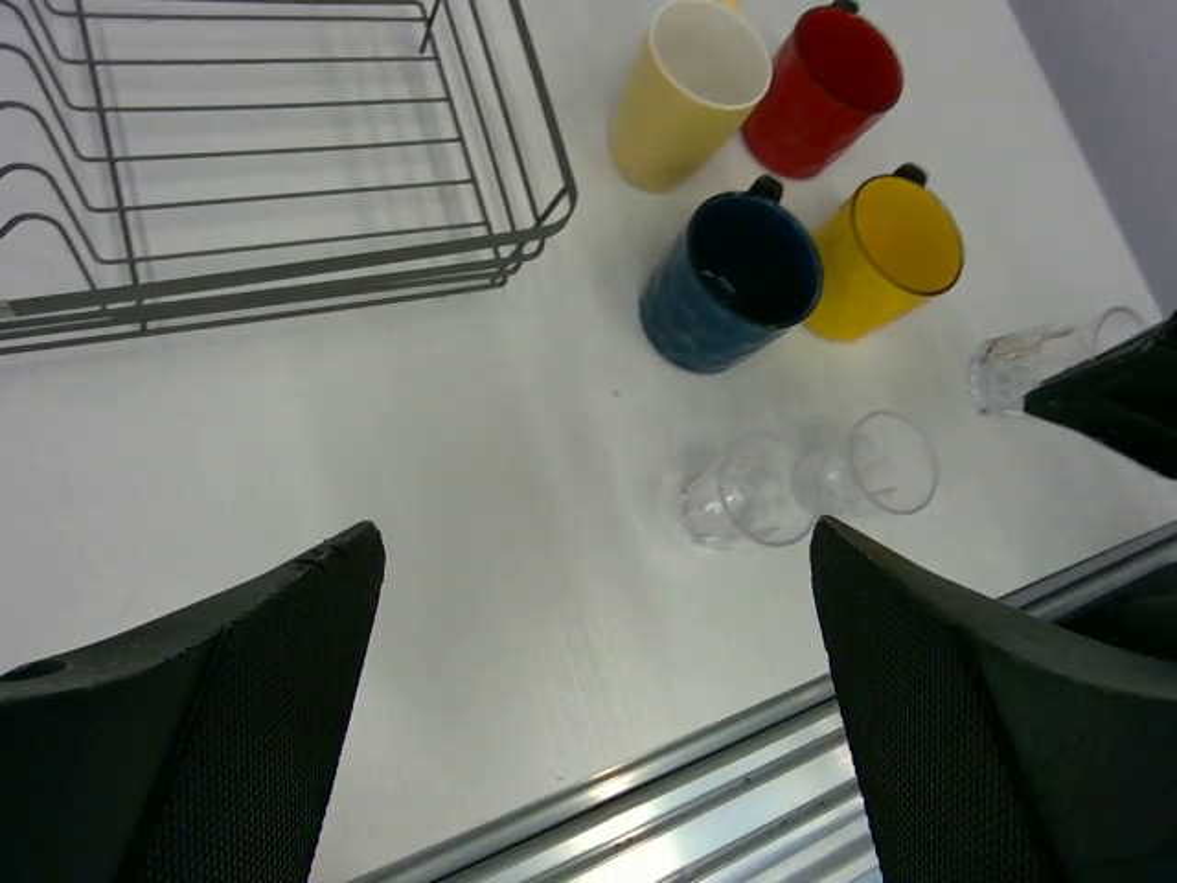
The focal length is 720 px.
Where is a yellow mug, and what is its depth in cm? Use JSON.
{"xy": [892, 247], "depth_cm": 51.4}
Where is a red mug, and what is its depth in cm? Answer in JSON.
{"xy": [835, 74], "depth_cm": 53.5}
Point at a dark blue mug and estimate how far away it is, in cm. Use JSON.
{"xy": [738, 280], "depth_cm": 48.2}
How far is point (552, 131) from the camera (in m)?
0.359
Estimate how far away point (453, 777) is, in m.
0.366
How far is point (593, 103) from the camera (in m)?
0.515
